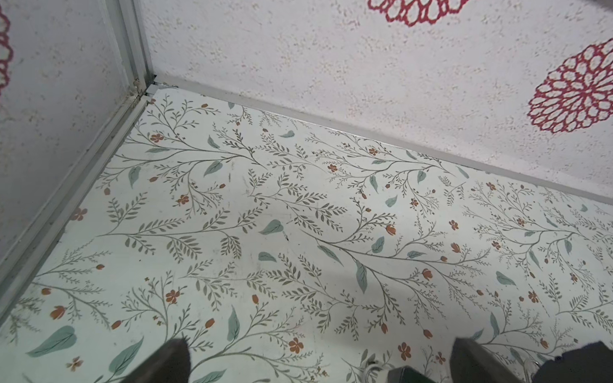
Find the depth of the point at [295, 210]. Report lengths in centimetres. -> about 39.3 centimetres
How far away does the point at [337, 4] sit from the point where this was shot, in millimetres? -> about 403 millimetres
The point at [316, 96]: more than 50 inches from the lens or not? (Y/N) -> N
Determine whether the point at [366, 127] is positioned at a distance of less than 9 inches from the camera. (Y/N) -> N
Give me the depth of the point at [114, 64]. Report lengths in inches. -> about 18.0 inches
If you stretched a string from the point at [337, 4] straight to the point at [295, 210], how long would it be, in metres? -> about 0.281 metres
